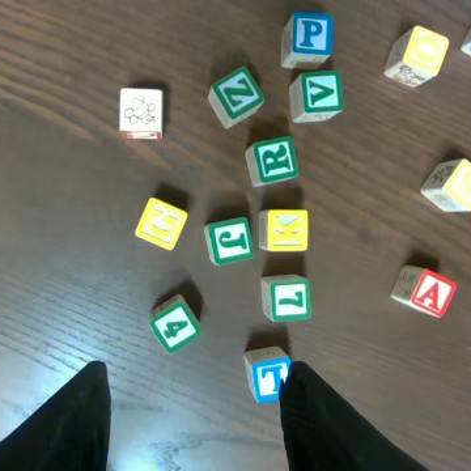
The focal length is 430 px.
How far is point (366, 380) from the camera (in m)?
0.352
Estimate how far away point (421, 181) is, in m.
0.350
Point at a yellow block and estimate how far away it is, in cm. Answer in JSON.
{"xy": [158, 226], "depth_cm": 30.6}
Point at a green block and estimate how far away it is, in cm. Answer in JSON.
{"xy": [229, 237], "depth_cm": 31.0}
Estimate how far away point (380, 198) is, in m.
0.348
